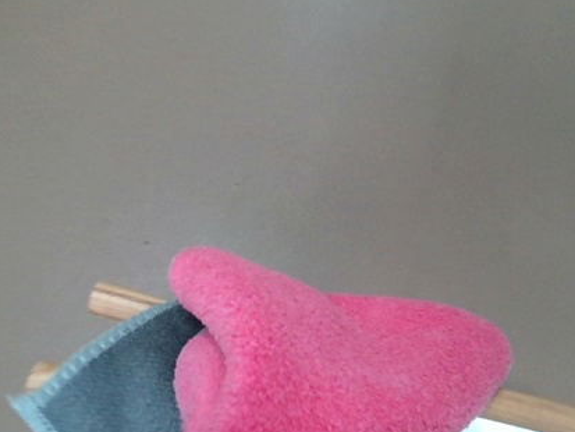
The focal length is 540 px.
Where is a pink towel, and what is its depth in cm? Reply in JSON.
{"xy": [315, 393], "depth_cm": 13.0}
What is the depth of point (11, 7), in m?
0.424
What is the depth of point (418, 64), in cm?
40.0
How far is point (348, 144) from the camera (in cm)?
37.4
